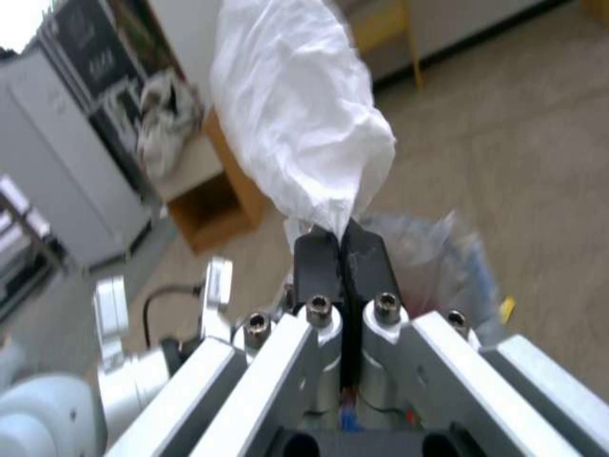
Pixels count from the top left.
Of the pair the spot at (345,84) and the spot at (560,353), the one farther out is the spot at (560,353).
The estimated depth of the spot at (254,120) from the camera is 13.0 centimetres.
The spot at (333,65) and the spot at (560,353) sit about 71.4 centimetres from each other.
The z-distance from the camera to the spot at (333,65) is 12.2 centimetres.
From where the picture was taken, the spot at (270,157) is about 12.6 centimetres away.
